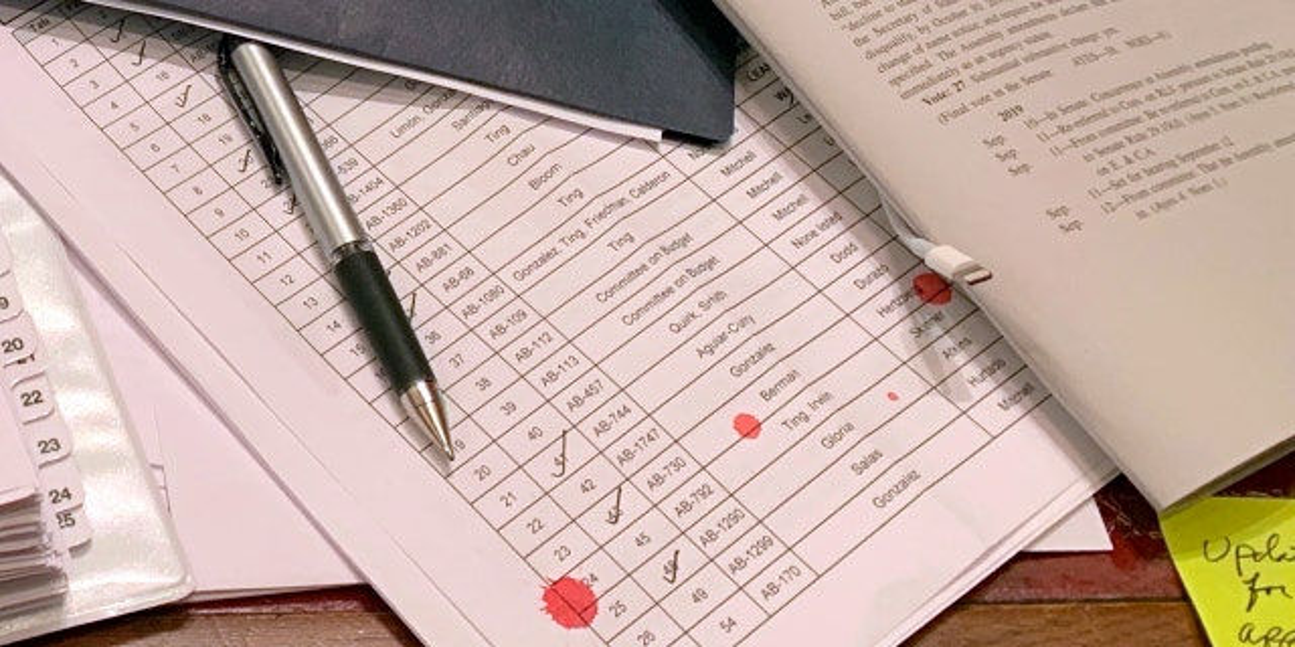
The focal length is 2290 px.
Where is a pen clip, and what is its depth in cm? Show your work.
Pixel: (247, 106)
Opposite edges: (221, 37), (282, 185)
Span in the image = sqrt((282 - 221)^2 + (185 - 37)^2) = 160 px
Physical span: about 4.8 cm
Depth = focal length * physical span / span in the image = 2290 * 4.8 / 160 = 68.7 cm
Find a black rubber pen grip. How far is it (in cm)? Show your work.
Pixel: (383, 318)
Opposite edges: (351, 253), (413, 383)
Span in the image = sqrt((413 - 351)^2 + (383 - 253)^2) = 144 px
Physical span: about 4.0 cm
Depth = focal length * physical span / span in the image = 2290 * 4.0 / 144 = 63.6 cm
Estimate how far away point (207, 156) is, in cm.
68.4
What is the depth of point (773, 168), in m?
0.691
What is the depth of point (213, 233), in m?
0.669
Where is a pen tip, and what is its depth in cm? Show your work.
Pixel: (429, 415)
Opposite edges: (415, 385), (452, 459)
Span in the image = sqrt((452 - 415)^2 + (459 - 385)^2) = 83 px
Physical span: about 2.3 cm
Depth = focal length * physical span / span in the image = 2290 * 2.3 / 83 = 63.5 cm
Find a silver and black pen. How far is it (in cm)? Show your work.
Pixel: (332, 223)
Opposite edges: (231, 37), (450, 457)
Span in the image = sqrt((450 - 231)^2 + (457 - 37)^2) = 474 px
Physical span: about 13.7 cm
Depth = focal length * physical span / span in the image = 2290 * 13.7 / 474 = 66.2 cm
